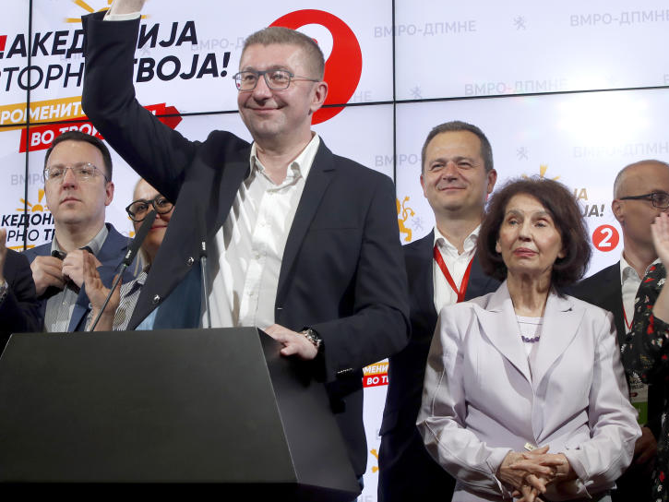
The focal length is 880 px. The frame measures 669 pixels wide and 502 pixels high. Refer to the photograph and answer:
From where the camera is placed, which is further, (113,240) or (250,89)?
(113,240)

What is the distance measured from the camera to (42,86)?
16.3ft

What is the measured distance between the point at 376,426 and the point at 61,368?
3143mm

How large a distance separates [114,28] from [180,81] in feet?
9.92

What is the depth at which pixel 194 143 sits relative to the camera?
7.19 ft

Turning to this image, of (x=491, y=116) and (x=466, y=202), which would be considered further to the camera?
(x=491, y=116)

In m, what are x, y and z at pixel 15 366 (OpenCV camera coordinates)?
(-0.49, 0.18, 1.35)

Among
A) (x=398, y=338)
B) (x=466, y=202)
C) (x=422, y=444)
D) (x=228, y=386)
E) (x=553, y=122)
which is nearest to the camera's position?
(x=228, y=386)

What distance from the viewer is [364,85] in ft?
15.0

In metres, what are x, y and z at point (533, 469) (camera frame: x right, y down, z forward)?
(0.48, 0.52, 2.14)

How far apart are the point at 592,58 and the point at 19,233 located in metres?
3.17

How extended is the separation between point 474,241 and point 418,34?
6.22 ft

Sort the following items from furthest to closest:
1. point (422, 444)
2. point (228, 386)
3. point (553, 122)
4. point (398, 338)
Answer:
point (553, 122) > point (422, 444) > point (398, 338) > point (228, 386)

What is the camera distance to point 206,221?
2.02m

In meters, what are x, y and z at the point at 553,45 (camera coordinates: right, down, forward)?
(1.11, -1.04, 4.48)

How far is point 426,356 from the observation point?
276cm

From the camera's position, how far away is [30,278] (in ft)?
9.22

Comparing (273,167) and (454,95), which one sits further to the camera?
(454,95)

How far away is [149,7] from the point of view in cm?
495

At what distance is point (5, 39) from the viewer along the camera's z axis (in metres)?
5.05

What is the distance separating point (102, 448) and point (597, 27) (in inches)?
152

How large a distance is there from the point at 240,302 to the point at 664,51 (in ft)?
10.6

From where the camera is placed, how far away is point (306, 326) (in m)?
1.90
